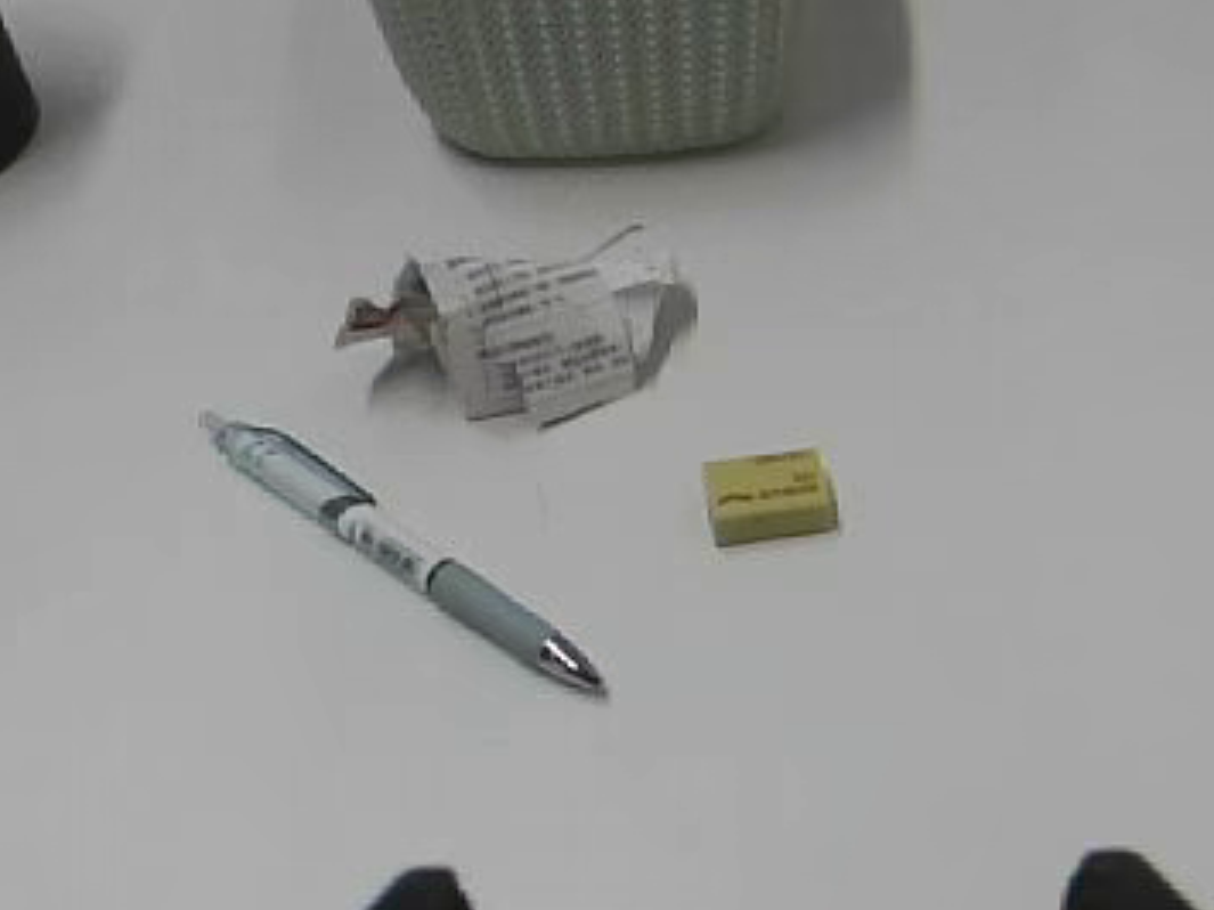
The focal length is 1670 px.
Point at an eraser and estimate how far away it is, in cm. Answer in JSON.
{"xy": [771, 501], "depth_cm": 43.8}
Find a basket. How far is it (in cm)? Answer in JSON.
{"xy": [600, 35], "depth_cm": 49.2}
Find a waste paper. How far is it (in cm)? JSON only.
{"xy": [521, 330], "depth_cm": 45.5}
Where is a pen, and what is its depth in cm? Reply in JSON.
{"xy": [398, 549], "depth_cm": 43.3}
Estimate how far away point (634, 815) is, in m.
0.392
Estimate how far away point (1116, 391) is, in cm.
47.4
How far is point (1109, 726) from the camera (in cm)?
40.4
